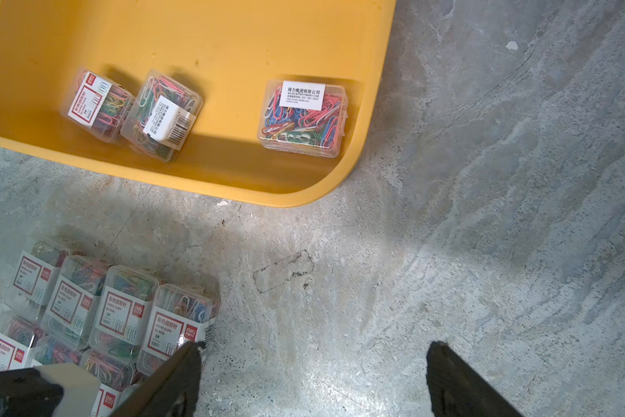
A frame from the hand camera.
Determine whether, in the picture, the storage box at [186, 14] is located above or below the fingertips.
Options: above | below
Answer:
above
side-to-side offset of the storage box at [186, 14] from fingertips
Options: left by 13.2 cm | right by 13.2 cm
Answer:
left by 13.2 cm
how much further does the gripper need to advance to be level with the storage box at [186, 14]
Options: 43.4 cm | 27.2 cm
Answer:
27.2 cm
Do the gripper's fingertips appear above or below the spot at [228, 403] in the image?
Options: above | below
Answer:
above
